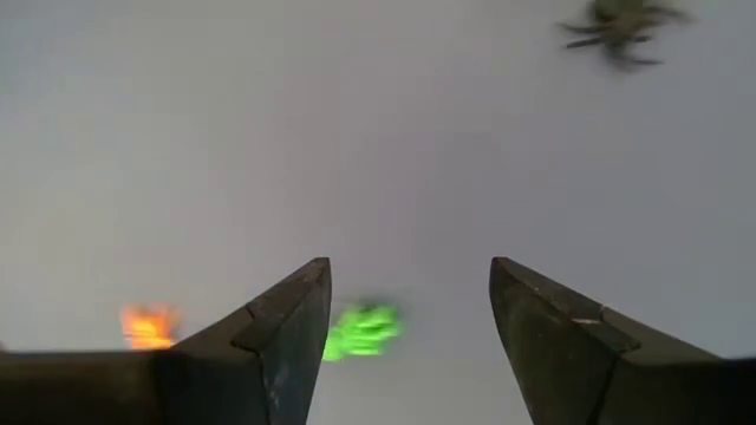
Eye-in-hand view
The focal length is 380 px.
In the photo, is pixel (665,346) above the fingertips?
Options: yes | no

no

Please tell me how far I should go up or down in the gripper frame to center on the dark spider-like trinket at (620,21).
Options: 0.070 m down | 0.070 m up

0.070 m up

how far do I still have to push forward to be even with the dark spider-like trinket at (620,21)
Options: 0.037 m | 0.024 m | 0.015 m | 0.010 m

0.037 m

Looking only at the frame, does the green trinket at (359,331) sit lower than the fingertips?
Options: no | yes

yes

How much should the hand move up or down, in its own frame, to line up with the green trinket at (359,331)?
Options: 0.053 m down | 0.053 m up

0.053 m down

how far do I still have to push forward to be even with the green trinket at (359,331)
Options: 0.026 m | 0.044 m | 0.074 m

0.044 m

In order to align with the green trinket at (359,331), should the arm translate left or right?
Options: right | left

left

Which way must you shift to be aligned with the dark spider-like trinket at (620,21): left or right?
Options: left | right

right

